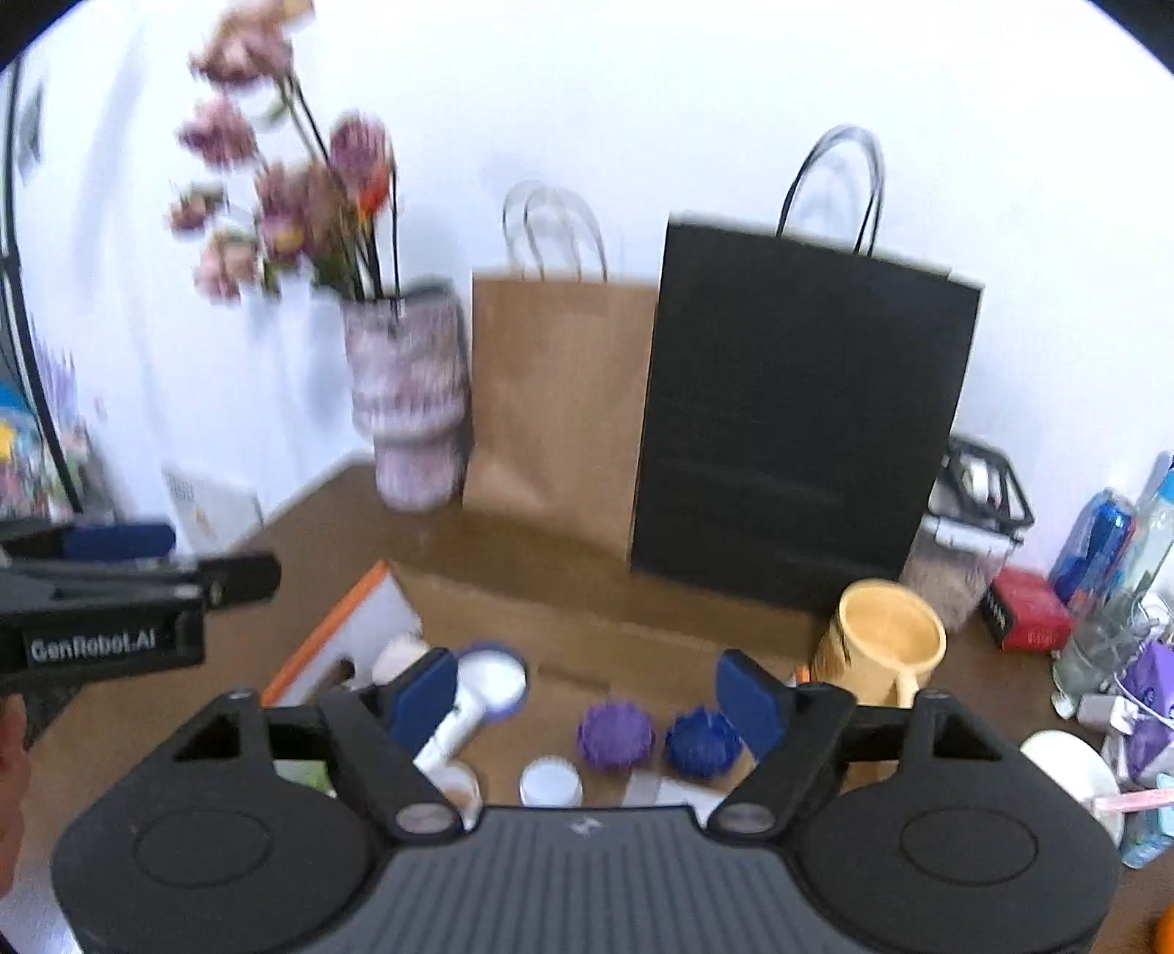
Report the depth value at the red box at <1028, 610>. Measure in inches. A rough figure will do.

17 inches

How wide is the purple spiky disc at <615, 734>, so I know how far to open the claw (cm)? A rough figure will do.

5 centimetres

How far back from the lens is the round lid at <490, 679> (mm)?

409 millimetres

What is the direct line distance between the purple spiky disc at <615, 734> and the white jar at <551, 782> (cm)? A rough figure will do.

6 centimetres

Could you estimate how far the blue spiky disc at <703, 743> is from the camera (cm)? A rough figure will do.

36 centimetres

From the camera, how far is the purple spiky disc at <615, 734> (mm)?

359 millimetres

